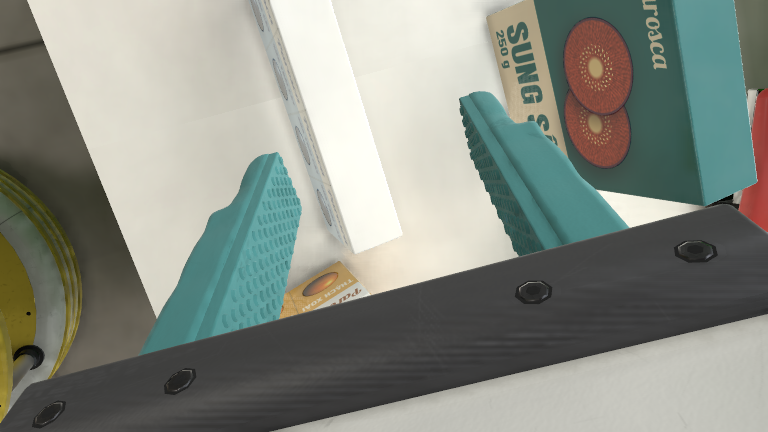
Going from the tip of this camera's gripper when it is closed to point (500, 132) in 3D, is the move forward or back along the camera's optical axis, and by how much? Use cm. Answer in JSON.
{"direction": "back", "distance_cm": 4.6}

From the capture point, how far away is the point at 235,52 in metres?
0.371

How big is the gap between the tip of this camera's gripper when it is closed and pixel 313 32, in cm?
15.1

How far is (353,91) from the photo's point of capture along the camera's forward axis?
315 millimetres

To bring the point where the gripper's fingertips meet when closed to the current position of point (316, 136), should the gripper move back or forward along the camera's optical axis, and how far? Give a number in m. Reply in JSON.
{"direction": "forward", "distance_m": 0.128}

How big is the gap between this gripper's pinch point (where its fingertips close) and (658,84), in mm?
191

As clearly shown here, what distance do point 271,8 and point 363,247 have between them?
151 millimetres

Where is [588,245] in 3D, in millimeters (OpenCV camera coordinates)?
(29, 4, 73)

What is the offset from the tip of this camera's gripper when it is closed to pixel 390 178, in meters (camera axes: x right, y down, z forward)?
(0.008, -0.009, 0.235)

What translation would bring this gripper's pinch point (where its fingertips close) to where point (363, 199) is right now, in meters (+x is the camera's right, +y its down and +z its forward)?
(-0.010, 0.011, 0.143)

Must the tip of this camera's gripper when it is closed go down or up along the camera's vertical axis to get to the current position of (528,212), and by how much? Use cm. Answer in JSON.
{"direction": "down", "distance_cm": 2.1}

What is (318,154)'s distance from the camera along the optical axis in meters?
0.320

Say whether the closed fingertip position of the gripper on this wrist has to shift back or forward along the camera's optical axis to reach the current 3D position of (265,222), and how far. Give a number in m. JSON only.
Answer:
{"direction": "back", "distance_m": 0.036}

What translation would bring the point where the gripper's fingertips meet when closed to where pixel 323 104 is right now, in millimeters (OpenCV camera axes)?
(-33, -45, 126)

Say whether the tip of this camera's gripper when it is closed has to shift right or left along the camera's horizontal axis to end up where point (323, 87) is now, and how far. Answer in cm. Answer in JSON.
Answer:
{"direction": "left", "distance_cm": 3.3}

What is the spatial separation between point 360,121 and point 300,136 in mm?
64

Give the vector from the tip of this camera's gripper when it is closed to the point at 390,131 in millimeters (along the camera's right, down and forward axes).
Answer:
(8, -46, 229)

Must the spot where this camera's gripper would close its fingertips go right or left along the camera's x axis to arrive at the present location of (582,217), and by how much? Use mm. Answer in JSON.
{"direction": "right", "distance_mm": 39}

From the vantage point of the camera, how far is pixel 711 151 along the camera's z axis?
0.926ft

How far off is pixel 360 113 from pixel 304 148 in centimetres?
6.7
